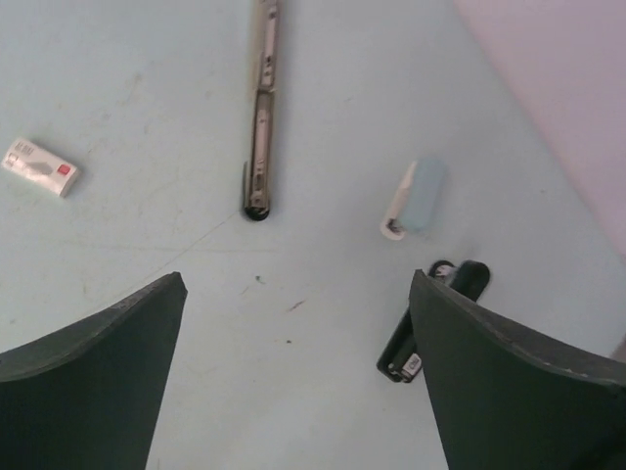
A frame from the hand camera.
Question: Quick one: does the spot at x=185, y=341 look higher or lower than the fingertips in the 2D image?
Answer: lower

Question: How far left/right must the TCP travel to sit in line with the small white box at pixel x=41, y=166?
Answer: left by 22.3 centimeters

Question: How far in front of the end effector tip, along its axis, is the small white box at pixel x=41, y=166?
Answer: 19.5 centimeters

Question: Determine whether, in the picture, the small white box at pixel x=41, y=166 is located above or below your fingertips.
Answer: above

